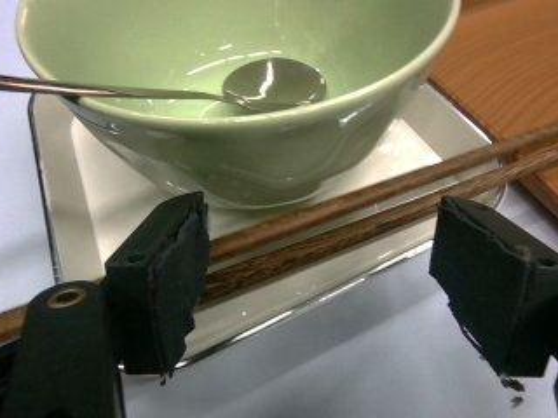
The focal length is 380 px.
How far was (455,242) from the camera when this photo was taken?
0.085 m

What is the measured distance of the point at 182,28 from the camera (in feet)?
0.503

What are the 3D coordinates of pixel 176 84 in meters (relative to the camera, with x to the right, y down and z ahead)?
(-0.042, -0.051, 0.156)

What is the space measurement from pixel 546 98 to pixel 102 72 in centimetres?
18.6

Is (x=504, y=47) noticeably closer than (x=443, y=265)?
No

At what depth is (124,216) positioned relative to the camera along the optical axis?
14.4 cm

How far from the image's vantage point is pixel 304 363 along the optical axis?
11.4cm

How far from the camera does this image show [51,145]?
14.9 centimetres

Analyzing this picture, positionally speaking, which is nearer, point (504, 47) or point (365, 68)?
point (365, 68)

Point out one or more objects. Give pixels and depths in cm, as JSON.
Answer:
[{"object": "small plate", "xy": [56, 166], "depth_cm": 14.3}, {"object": "bowl", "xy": [265, 119], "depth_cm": 7.5}]

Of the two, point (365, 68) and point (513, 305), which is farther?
point (365, 68)

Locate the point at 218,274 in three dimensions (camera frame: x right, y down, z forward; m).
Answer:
(-0.019, 0.020, 0.118)

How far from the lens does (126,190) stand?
15.0 centimetres

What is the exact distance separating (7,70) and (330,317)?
0.682 feet

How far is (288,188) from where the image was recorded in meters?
0.108

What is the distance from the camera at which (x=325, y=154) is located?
0.310 ft

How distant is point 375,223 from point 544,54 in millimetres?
141

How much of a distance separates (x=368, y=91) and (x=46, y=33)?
0.091 metres
